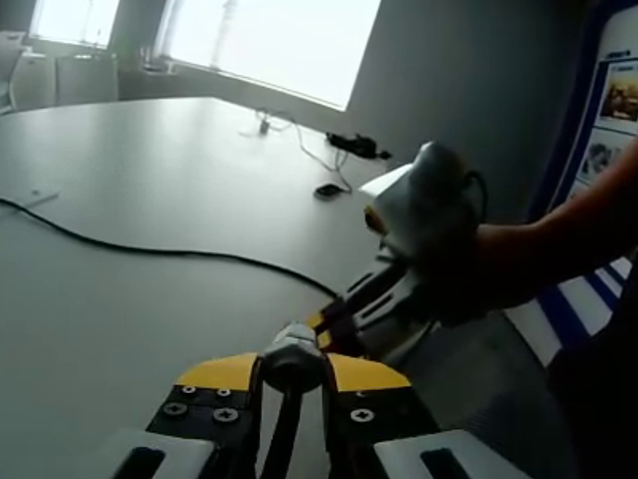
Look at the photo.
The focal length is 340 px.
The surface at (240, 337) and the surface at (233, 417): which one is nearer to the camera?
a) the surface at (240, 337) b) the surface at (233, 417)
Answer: b)
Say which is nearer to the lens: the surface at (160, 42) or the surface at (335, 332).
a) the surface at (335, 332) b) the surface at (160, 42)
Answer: a)
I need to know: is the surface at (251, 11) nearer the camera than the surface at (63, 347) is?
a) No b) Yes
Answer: a)
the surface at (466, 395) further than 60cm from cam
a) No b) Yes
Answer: a)
